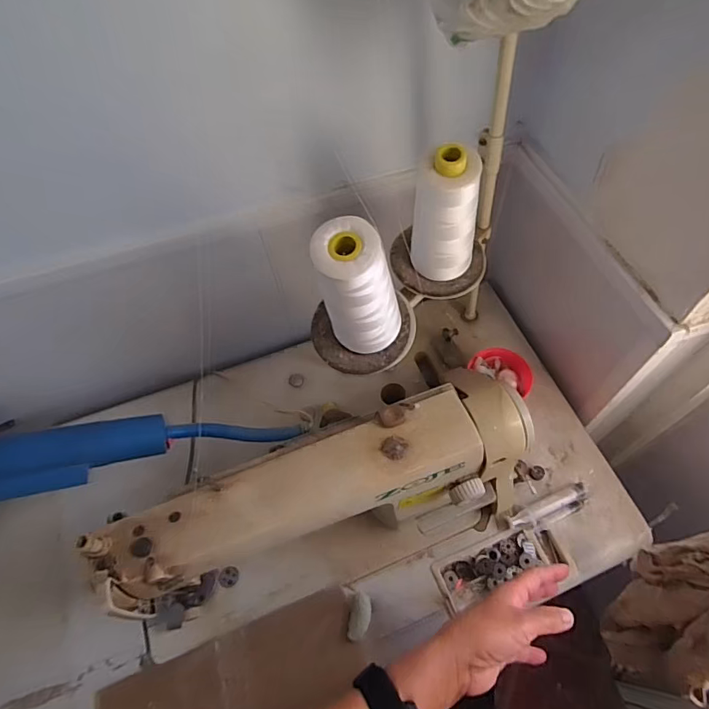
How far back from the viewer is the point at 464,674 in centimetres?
34.2

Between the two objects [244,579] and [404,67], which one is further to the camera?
[244,579]

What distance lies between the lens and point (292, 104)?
56.9cm

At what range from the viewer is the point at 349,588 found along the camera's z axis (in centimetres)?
62.6

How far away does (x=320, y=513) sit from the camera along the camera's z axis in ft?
1.607

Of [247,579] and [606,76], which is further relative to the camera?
[247,579]

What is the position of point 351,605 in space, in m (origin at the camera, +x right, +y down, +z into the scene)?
(-0.002, 0.334, 0.614)

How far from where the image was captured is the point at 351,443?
0.510m

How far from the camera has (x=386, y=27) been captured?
0.518 m

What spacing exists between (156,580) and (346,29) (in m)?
0.601

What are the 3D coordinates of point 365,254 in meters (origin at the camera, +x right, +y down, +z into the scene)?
(0.012, -0.087, 0.406)

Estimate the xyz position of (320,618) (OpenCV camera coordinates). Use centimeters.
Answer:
(-4.2, 34.9, 61.3)

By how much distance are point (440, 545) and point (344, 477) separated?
0.814ft

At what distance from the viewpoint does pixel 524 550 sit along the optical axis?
63.3 centimetres

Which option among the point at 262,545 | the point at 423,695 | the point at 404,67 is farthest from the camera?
the point at 404,67

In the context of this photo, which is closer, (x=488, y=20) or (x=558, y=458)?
(x=488, y=20)

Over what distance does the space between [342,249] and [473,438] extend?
25.1cm

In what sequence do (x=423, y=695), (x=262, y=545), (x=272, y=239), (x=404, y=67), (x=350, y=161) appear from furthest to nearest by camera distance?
(x=272, y=239) > (x=350, y=161) > (x=404, y=67) > (x=262, y=545) > (x=423, y=695)

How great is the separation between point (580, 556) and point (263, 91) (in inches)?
28.59

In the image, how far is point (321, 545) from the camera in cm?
65.5

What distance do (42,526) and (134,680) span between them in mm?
248

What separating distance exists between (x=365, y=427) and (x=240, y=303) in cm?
34.7

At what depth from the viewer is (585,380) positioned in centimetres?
70.5
